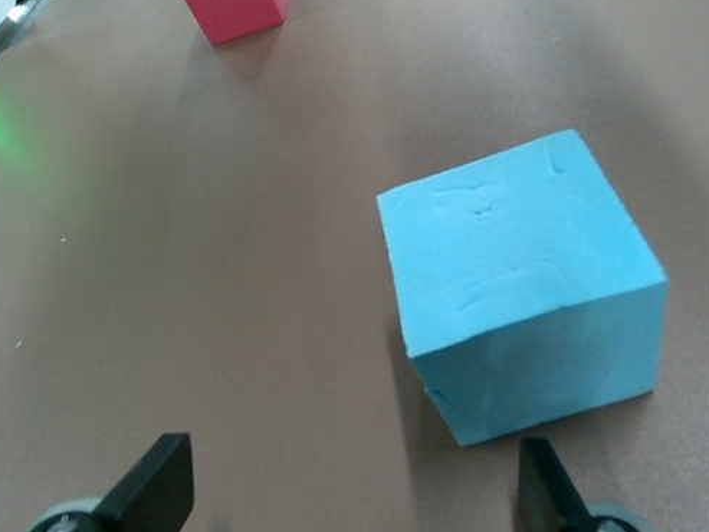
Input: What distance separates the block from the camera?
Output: roughly 13.9 centimetres
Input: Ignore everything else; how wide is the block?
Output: roughly 6.4 centimetres
